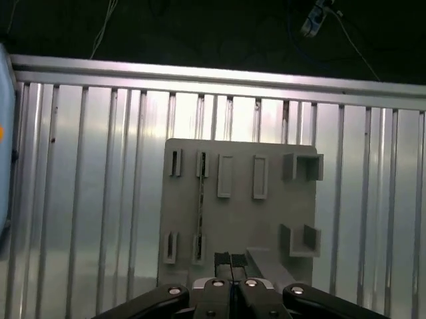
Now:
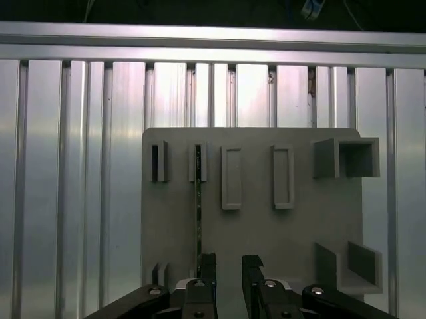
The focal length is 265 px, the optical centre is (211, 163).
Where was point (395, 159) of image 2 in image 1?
[342, 168]
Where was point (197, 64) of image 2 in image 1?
[205, 95]
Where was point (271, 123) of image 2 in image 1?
[255, 138]
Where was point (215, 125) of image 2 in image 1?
[216, 138]
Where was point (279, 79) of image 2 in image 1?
[262, 108]
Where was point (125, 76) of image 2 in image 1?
[155, 100]
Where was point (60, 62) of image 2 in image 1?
[110, 88]
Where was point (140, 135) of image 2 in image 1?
[163, 142]
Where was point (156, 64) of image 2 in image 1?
[177, 93]
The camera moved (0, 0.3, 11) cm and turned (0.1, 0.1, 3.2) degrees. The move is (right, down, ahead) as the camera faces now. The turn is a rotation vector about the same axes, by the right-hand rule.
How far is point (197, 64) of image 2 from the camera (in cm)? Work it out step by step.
Match in image 1: (205, 95)
Lens distortion: small
Corrected for the turn = (205, 95) rotated by (-0.1, -0.1, -3.2) degrees = (201, 96)
Disparity in y = 96 - 64 = 32 px
Pixels from centre = 96 - 163 = -67 px
Depth = (focal length * move down - pixels from centre * move ahead) / disparity = (265 * 0.3 - (-67) * 11) / 32 = (79.5 - (-737)) / 32 = 816.5 / 32 = 25.5 cm
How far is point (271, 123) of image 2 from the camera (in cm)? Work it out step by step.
Match in image 1: (255, 138)
Lens distortion: small
Corrected for the turn = (255, 138) rotated by (-0.1, -0.1, -3.2) degrees = (253, 136)
Disparity in x = 253 - 271 = -18 px
Pixels from centre = 253 - 211 = 42 px
Depth = (focal length * move right - pixels from centre * move ahead) / disparity = (265 * 0 - 42 * 11) / (-18) = (0 - 462) / (-18) = -462 / (-18) = 25.7 cm
